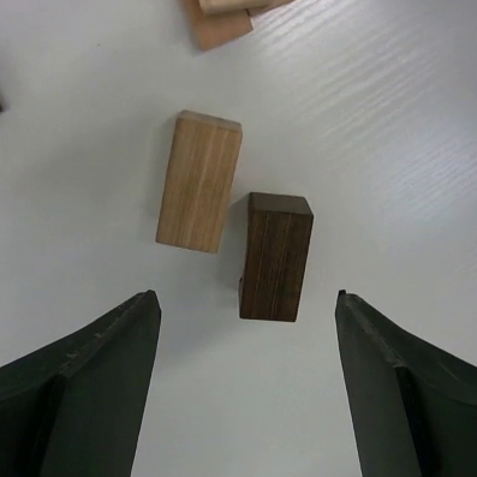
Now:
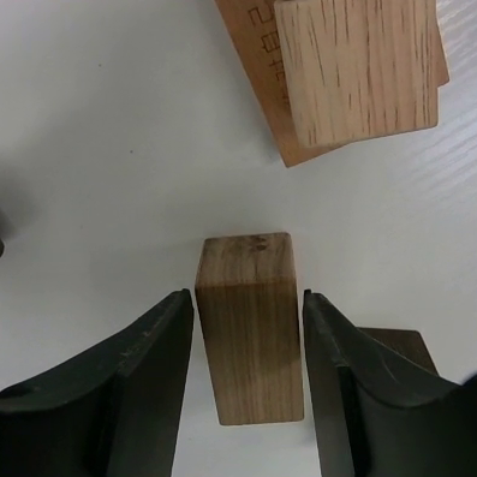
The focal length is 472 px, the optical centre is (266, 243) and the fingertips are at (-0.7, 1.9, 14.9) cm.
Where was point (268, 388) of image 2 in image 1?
[200, 216]
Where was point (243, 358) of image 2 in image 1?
[191, 183]
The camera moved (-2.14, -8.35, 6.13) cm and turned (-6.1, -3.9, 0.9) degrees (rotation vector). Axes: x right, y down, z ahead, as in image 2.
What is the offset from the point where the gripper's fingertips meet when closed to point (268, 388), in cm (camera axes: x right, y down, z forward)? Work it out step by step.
In image 1: (200, 216)
Lens distortion: small
Corrected for the turn = (200, 216) rotated by (6.1, 3.9, -0.9) degrees = (231, 166)
Shift in y = 166 − 388 = -222 px
Pixels from centre = 166 − 243 = -77 px
Depth = (focal length × move down − pixels from centre × move ahead) ÷ shift = (472 × (-8.35) − (-77) × 6.13) ÷ (-222) = (-3941.2 − (-472.01)) ÷ (-222) = -3469.19 ÷ (-222) = 15.6 cm
Right of the camera = (x − centre x) × depth ÷ focal length = (268 − 266) × 15.6 ÷ 472 = 0.1 cm
Down from the camera = (y − centre y) × depth ÷ focal length = (388 − 243) × 15.6 ÷ 472 = 4.8 cm
Offset = (right, down, depth) − fingertips = (0.1, 4.8, 15.6) − (-0.7, 1.9, 14.9) = (0.8, 2.9, 0.7) cm
Is that point where the fingertips would close? no
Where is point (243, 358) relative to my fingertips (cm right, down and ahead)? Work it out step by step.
In image 1: (191, 183)
Lens distortion: small
Corrected for the turn = (191, 183) rotated by (6.1, 3.9, -0.9) degrees = (221, 133)
Shift in y = 133 − 358 = -225 px
Pixels from centre = 133 − 243 = -110 px
Depth = (focal length × move down − pixels from centre × move ahead) ÷ shift = (472 × (-8.35) − (-110) × 6.13) ÷ (-225) = (-3941.2 − (-674.3)) ÷ (-225) = -3266.9 ÷ (-225) = 14.5 cm
Right of the camera = (x − centre x) × depth ÷ focal length = (243 − 266) × 14.5 ÷ 472 = -0.7 cm
Down from the camera = (y − centre y) × depth ÷ focal length = (358 − 243) × 14.5 ÷ 472 = 3.5 cm
Offset = (right, down, depth) − fingertips = (-0.7, 3.5, 14.5) − (-0.7, 1.9, 14.9) = (0.0, 1.6, -0.4) cm
Is that point where the fingertips would close? yes
